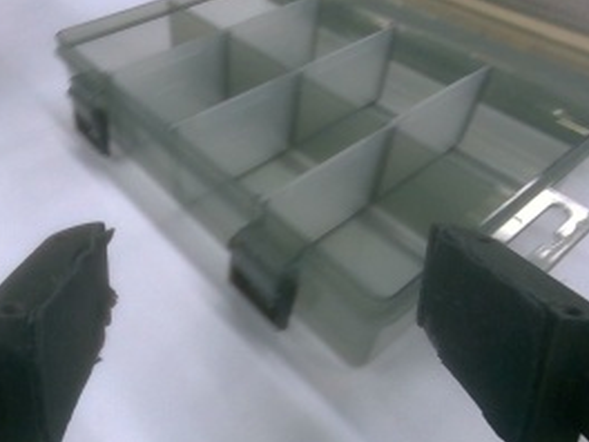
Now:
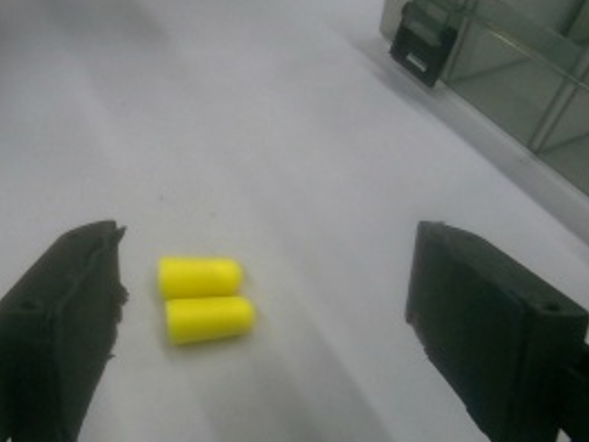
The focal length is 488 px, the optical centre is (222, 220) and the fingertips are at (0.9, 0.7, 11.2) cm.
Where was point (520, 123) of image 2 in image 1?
[170, 184]
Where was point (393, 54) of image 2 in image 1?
[80, 130]
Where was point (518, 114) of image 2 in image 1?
[164, 177]
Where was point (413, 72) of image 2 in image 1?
[95, 145]
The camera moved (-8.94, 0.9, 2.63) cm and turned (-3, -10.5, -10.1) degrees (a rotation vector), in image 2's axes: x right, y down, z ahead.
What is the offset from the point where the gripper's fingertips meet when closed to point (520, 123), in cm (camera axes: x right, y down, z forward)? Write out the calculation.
Match in image 1: (170, 184)
Lens distortion: small
With the camera's turn undone = (170, 184) rotated by (3, 10.5, 10.1) degrees = (269, 158)
Parallax in x = 269 − 520 = -251 px
Pixels from centre = 269 − 222 = 47 px
Depth = (focal length × move right − pixels from centre × move ahead) ÷ parallax = (488 × (-8.94) − 47 × 2.63) ÷ (-251) = (-4362.72 − 123.61) ÷ (-251) = -4486.33 ÷ (-251) = 17.9 cm
Right of the camera = (x − centre x) × depth ÷ focal length = (520 − 222) × 17.9 ÷ 488 = 10.9 cm
Down from the camera = (y − centre y) × depth ÷ focal length = (123 − 220) × 17.9 ÷ 488 = -3.6 cm
From the fingertips = (right, down, depth) − fingertips = (10.9, -3.6, 17.9) − (0.9, 0.7, 11.2) = (10.0, -4.3, 6.7) cm
Would the fingertips close on that exact spot? no
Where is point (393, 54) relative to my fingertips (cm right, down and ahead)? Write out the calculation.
Match in image 1: (80, 130)
Lens distortion: small
With the camera's turn undone = (80, 130) rotated by (3, 10.5, 10.1) degrees = (191, 91)
Parallax in x = 191 − 393 = -202 px
Pixels from centre = 191 − 222 = -31 px
Depth = (focal length × move right − pixels from centre × move ahead) ÷ parallax = (488 × (-8.94) − (-31) × 2.63) ÷ (-202) = (-4362.72 − (-81.53)) ÷ (-202) = -4281.19 ÷ (-202) = 21.2 cm
Right of the camera = (x − centre x) × depth ÷ focal length = (393 − 222) × 21.2 ÷ 488 = 7.4 cm
Down from the camera = (y − centre y) × depth ÷ focal length = (54 − 220) × 21.2 ÷ 488 = -7.2 cm
From the fingertips = (right, down, depth) − fingertips = (7.4, -7.2, 21.2) − (0.9, 0.7, 11.2) = (6.5, -7.9, 10.0) cm
Would the fingertips close on that exact spot? no
